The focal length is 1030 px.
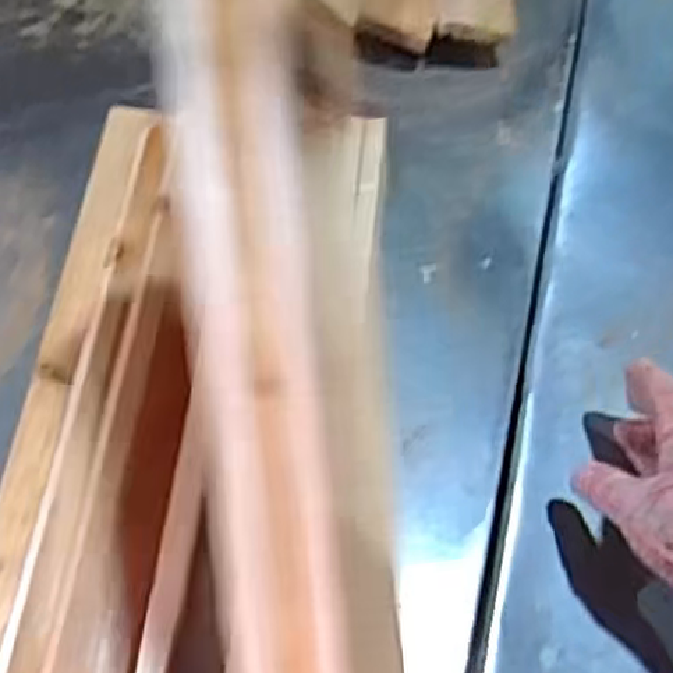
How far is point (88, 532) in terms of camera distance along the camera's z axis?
54.2cm

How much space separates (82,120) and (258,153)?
15.77 inches

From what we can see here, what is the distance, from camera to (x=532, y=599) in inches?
23.64

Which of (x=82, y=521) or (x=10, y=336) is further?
(x=10, y=336)

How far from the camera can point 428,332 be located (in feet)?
2.267

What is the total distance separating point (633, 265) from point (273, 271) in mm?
388

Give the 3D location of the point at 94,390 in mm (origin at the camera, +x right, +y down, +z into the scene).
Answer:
(-143, 32, 597)

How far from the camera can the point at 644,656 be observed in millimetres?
591

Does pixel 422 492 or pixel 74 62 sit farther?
pixel 74 62

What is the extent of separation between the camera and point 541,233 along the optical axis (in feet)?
2.462

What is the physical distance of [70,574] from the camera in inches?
20.99

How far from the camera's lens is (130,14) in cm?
85.0

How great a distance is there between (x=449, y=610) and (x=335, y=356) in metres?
0.248

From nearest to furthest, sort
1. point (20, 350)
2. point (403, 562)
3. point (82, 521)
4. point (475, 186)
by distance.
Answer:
point (82, 521) < point (403, 562) < point (20, 350) < point (475, 186)

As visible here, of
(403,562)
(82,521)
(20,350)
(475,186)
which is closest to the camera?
(82,521)

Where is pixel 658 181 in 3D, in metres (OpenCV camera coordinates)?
(0.239, -0.114, 0.789)

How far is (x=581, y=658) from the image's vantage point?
1.917ft

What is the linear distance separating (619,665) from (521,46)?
1.597 ft

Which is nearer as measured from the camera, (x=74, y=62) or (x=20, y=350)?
(x=20, y=350)

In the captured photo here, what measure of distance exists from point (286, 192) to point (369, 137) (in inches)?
11.20

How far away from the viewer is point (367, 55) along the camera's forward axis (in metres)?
0.832

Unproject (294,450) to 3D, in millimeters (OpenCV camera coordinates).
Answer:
(-17, 46, 407)

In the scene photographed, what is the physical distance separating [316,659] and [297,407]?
0.099m
